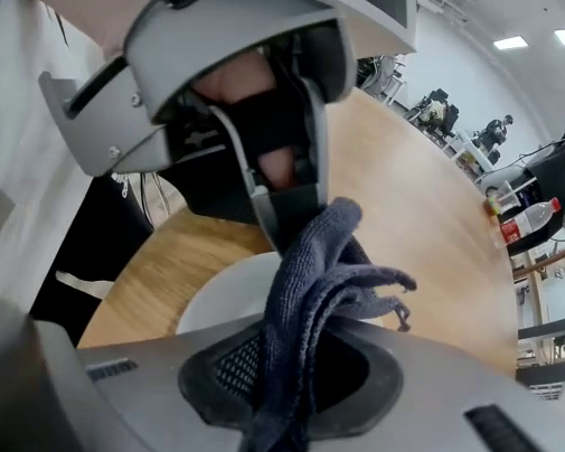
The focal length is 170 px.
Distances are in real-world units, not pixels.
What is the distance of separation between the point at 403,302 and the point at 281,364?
5.66 inches

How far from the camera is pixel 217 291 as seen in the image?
0.352ft

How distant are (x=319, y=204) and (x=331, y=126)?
0.835 ft

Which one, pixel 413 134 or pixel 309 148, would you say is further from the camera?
pixel 413 134

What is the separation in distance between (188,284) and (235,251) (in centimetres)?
4.3

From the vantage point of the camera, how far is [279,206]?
0.225ft

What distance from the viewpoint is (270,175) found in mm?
68

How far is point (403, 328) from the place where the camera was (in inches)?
4.83

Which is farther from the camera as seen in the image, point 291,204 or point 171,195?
point 171,195

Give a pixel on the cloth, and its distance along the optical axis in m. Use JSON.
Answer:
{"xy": [311, 282], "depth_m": 0.079}

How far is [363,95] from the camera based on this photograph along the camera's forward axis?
417 mm

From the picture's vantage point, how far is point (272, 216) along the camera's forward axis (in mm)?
71

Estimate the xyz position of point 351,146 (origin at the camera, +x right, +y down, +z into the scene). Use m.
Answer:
(0.110, -0.129, 0.244)

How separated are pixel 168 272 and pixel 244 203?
0.078m

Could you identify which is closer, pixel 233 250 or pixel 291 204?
pixel 291 204

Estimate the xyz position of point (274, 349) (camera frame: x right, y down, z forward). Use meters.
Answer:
(-0.004, 0.059, 0.070)

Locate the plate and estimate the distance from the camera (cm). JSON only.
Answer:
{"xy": [224, 291], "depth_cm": 10.9}

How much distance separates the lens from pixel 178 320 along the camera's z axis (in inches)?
3.88

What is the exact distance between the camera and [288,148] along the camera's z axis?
0.204 ft
